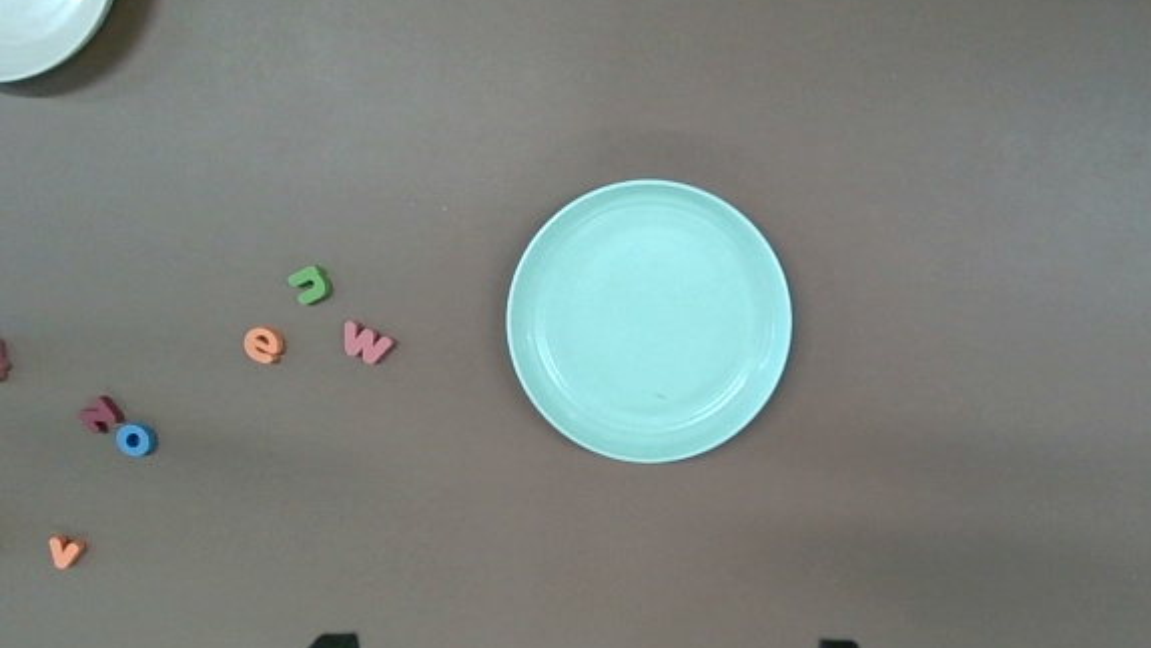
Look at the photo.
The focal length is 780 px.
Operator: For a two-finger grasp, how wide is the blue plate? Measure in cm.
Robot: 19.8 centimeters
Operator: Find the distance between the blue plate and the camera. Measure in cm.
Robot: 56.0 centimeters
